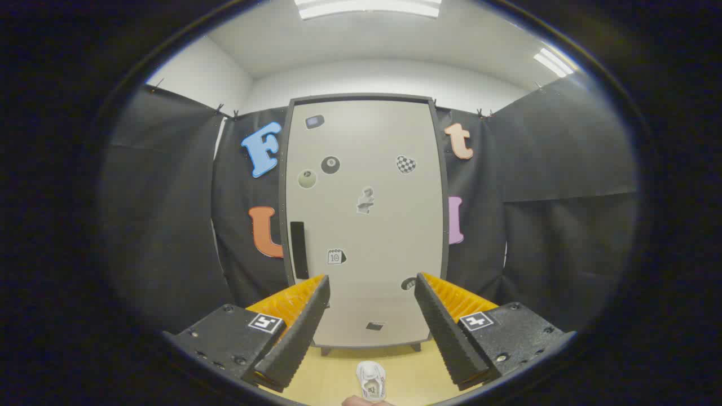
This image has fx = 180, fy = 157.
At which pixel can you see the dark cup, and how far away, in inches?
I can't find the dark cup in this picture.
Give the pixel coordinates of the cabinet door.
column 389, row 237
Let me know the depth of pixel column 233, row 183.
I'd estimate 33.2 inches.
